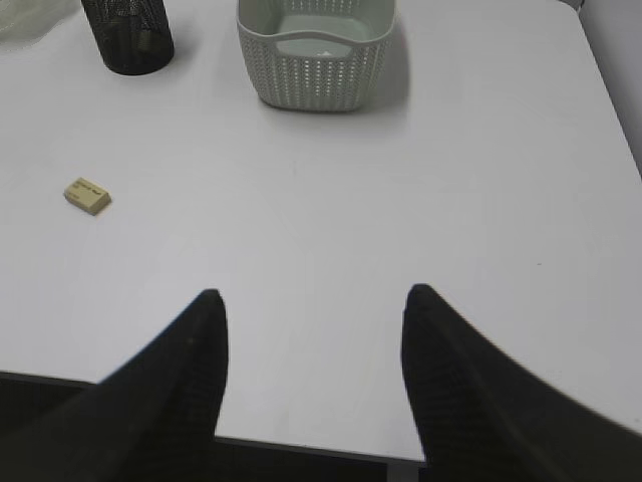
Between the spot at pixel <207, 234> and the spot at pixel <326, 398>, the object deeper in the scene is the spot at pixel <207, 234>.
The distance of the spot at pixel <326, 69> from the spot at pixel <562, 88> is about 26 cm.
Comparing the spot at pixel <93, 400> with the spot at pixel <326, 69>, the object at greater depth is the spot at pixel <326, 69>.
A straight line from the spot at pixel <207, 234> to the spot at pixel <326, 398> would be 16 cm long.
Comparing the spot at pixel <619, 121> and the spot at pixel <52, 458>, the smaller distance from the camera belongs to the spot at pixel <52, 458>.
